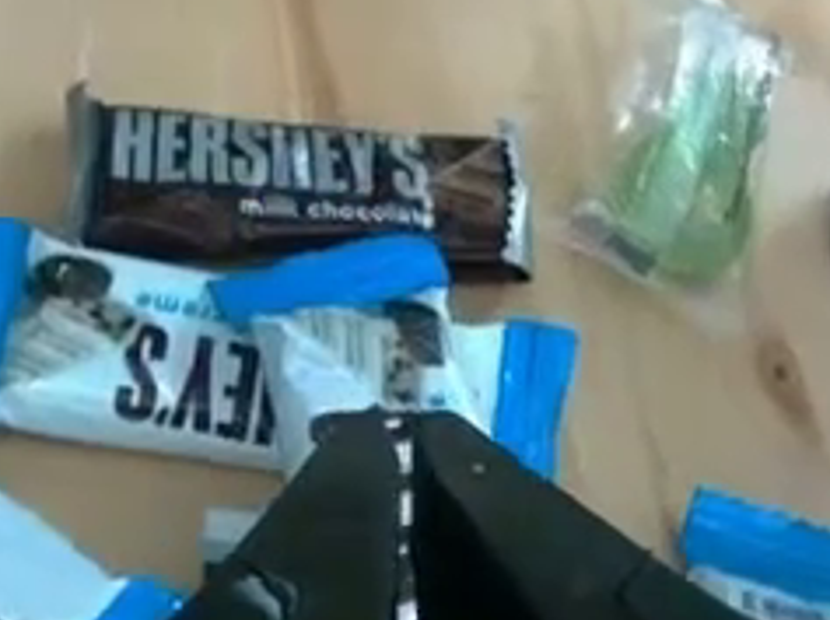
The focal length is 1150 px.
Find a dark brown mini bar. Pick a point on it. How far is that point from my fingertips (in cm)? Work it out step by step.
Where the fingertips would meet: pixel (425, 471), depth ~ 10.9 cm
Dark brown mini bar: pixel (208, 187), depth ~ 17.6 cm
Ahead = object depth - fingertip depth = 17.6 - 10.9 = 6.7 cm
Right of the fingertips ~ -2.7 cm
Down from the fingertips ~ -3.2 cm
Total distance = sqrt(ahead**2 + right**2 + down**2) = sqrt(6.7**2 + (-2.7)**2 + (-3.2)**2) = 7.9 cm
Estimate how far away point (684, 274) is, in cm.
19.0
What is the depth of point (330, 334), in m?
0.16
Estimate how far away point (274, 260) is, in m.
0.17
